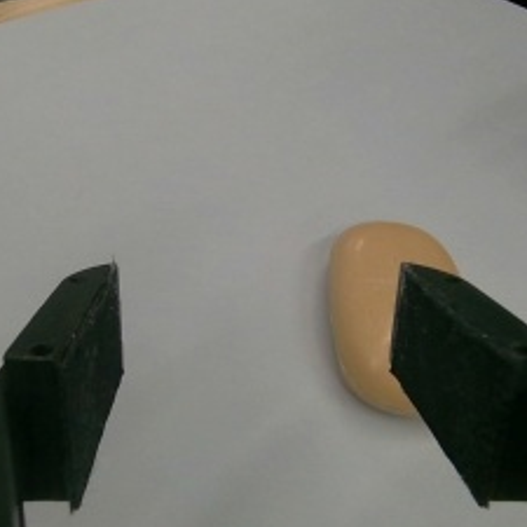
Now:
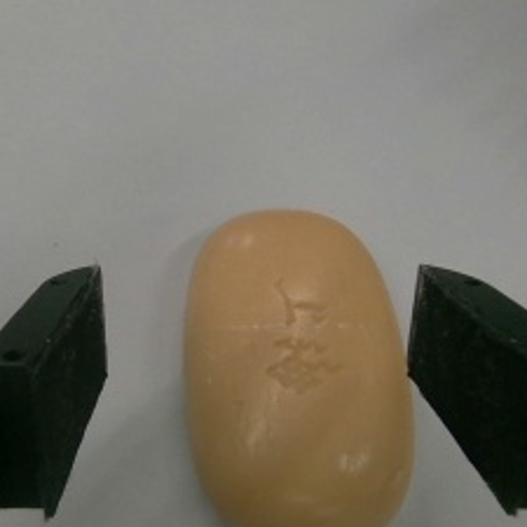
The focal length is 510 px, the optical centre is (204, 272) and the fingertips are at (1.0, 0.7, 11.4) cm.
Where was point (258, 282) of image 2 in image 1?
[364, 276]
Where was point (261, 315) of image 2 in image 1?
[366, 301]
